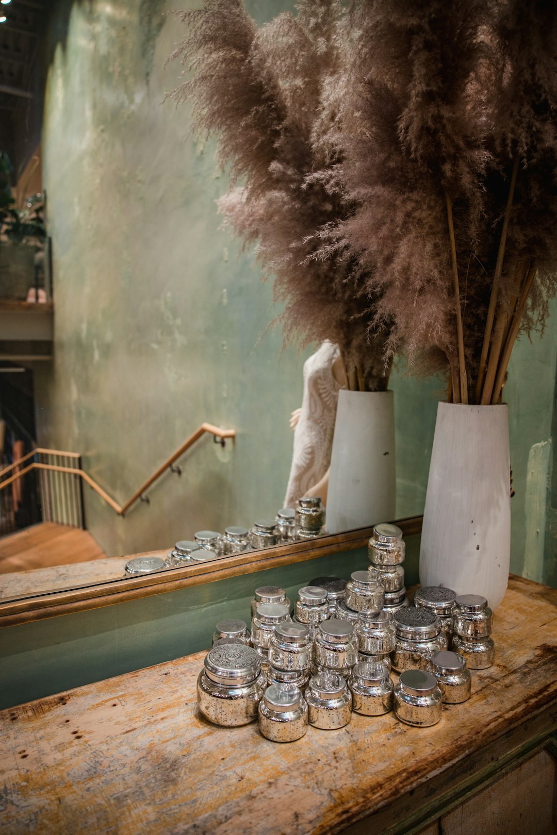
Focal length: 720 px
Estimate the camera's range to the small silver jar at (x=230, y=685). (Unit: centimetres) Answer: about 106.0 centimetres
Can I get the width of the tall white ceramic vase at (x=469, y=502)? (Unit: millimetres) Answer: about 151 millimetres
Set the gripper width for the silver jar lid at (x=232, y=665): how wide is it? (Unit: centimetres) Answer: about 8.3 centimetres
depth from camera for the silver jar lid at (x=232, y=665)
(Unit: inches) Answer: about 42.1 inches
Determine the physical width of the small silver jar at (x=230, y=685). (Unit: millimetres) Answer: about 99 millimetres
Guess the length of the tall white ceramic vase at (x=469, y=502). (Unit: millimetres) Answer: about 346 millimetres
